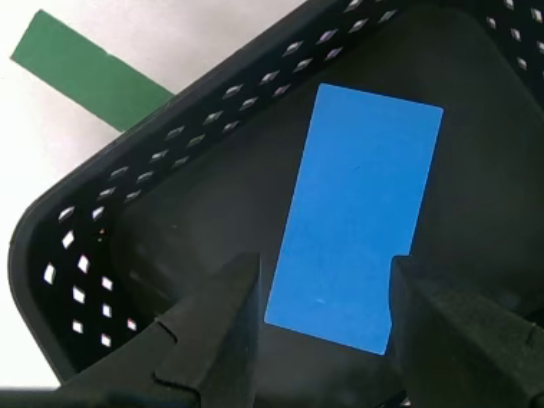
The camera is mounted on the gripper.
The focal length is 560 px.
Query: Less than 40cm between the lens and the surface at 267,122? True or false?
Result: true
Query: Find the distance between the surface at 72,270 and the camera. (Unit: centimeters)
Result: Maybe 19cm.
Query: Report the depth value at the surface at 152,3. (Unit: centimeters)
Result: 22cm.
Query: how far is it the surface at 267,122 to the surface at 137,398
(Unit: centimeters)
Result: I'd say 17cm.
